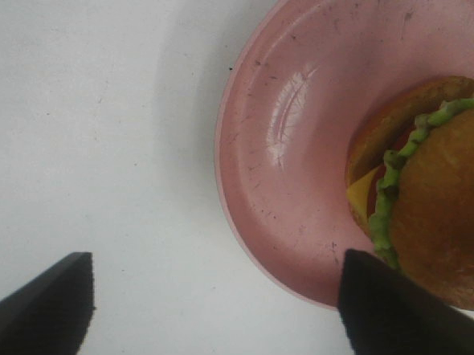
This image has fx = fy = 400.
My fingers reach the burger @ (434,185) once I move 97 millimeters to the right, 5 millimeters up and 63 millimeters forward.
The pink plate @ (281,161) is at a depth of 250 millimeters.
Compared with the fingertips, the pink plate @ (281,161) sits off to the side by 43 millimeters to the right.
